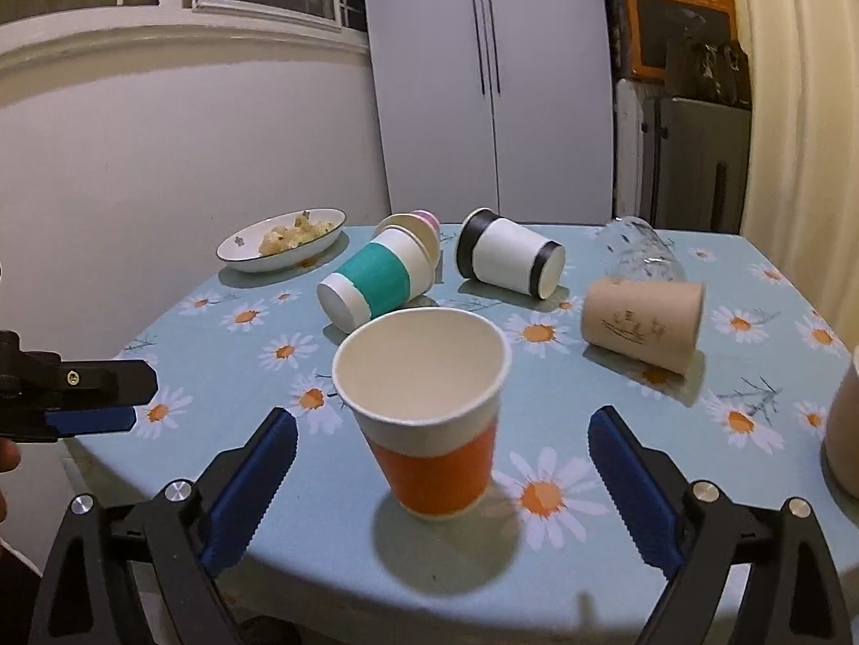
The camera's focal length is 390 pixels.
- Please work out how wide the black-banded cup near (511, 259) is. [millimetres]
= 64
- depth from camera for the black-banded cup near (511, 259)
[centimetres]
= 34.6
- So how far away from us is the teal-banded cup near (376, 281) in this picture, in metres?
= 0.326
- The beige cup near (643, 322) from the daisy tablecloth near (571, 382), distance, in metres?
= 0.066
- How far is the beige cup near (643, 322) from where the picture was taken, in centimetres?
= 23.5
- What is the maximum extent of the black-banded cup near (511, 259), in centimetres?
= 10.5
